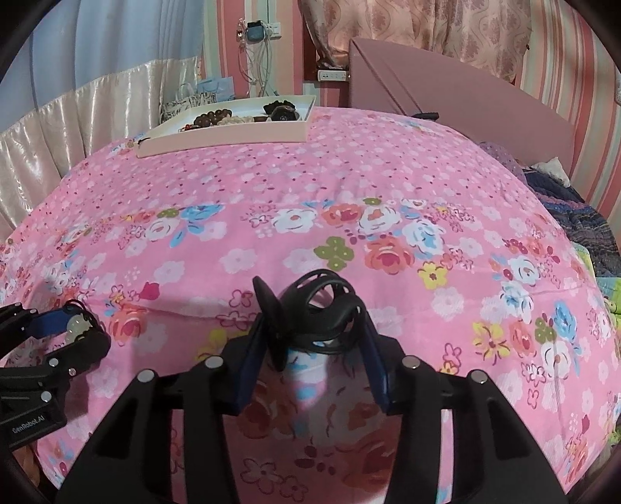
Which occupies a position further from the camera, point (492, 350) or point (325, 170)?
point (325, 170)

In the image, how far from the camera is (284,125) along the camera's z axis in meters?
0.308

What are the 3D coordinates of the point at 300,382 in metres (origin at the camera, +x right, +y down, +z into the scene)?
(-0.005, 0.063, 0.106)

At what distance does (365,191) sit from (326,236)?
77 millimetres

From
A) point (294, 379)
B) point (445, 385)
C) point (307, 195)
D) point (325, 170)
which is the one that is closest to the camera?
point (445, 385)

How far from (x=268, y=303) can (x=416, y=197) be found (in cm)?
18.5

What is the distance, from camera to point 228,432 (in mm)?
85

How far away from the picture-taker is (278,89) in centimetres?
103.8

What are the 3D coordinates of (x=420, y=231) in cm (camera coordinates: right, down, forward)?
(9.1, -1.9, 18.2)

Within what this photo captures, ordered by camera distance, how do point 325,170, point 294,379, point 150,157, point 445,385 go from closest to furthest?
point 445,385 → point 294,379 → point 325,170 → point 150,157

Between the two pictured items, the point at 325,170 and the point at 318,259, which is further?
the point at 325,170

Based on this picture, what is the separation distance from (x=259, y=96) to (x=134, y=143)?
898 mm

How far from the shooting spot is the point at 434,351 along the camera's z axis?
11.4cm

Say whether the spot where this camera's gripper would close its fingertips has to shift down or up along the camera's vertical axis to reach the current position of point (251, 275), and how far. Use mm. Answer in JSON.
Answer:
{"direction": "up", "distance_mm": 22}

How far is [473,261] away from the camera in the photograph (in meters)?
0.160

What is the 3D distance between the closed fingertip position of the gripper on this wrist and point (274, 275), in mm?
41

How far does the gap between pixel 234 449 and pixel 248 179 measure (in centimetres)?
24.4

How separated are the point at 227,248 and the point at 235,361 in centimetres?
11.1

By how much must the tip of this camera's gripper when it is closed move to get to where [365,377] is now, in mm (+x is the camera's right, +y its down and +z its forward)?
(26, 25, -22)

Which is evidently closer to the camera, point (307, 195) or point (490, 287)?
point (490, 287)

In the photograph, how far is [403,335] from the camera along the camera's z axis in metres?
0.122

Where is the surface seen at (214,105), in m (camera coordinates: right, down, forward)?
(-0.241, -0.371, 0.478)

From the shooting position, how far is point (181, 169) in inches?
10.99

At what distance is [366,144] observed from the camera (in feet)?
1.018

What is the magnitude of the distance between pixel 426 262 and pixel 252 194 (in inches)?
6.57

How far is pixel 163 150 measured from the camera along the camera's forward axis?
0.335 m

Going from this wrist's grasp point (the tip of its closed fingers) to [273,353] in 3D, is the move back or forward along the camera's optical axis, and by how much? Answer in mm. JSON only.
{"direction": "back", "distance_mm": 22}
